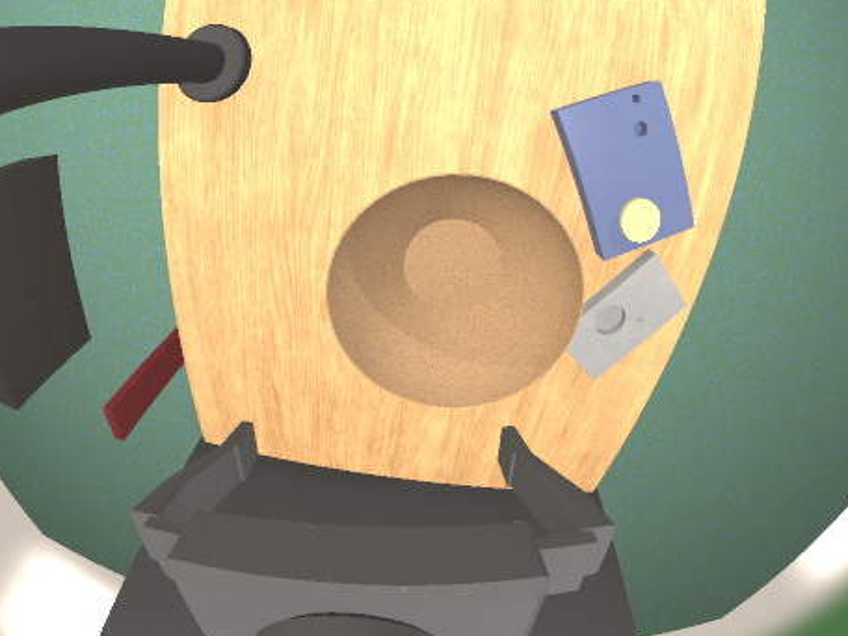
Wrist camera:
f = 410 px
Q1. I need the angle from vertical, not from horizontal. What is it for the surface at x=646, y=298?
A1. 90 deg

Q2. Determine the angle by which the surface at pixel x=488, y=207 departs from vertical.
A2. 39 deg

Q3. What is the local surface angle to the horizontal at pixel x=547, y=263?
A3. 56 deg

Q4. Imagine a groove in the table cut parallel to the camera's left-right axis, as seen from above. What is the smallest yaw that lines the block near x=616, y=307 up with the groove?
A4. 46 deg

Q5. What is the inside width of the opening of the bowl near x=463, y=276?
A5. 9.3 inches

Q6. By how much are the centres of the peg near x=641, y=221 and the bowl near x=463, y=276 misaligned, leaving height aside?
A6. 8.4 inches

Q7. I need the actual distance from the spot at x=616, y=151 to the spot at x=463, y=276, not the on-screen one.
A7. 8.5 inches

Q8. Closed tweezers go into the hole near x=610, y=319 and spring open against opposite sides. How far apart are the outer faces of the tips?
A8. 1.7 inches

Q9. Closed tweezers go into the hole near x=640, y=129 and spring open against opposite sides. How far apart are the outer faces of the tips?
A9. 0.6 inches

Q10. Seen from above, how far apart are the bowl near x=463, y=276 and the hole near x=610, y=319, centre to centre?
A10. 8.0 inches

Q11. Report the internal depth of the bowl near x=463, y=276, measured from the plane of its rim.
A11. 3.9 inches

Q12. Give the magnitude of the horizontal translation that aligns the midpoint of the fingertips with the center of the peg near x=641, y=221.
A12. 9.6 inches

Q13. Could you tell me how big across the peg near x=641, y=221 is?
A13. 1.9 inches

